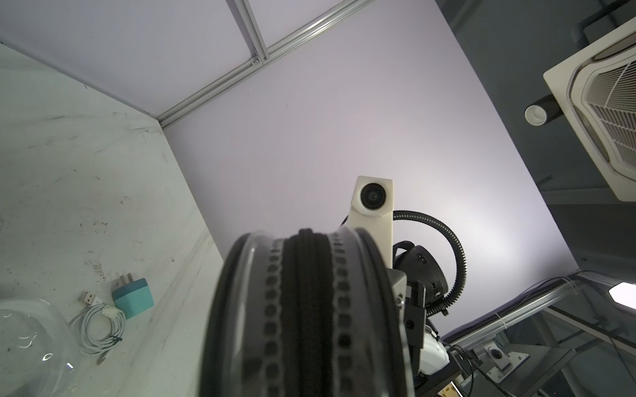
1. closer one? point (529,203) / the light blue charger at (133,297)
The light blue charger at (133,297)
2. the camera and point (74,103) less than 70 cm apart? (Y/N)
Y
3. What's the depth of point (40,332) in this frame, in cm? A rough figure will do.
About 24 cm
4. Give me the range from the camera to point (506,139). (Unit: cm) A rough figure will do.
About 71 cm
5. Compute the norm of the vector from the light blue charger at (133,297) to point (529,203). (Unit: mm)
About 1003 mm
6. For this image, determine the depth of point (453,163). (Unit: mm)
About 721 mm
